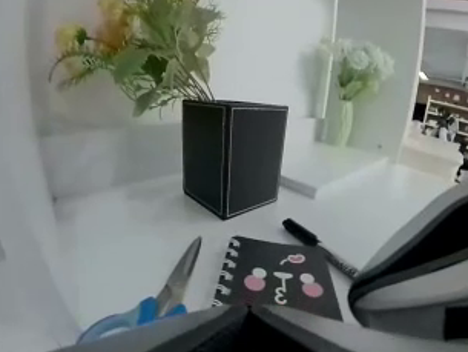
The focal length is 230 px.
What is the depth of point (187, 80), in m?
0.252
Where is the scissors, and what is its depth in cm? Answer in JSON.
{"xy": [166, 303], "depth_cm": 13.6}
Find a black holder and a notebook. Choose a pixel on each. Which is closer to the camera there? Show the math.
Black holder: pixel (232, 140), depth ≈ 21.1 cm
Notebook: pixel (258, 274), depth ≈ 15.8 cm
Depths: 15.8 < 21.1
Closer: notebook
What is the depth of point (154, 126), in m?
0.321
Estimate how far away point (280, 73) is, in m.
0.500
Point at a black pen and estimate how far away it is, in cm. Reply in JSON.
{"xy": [293, 228], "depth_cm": 22.8}
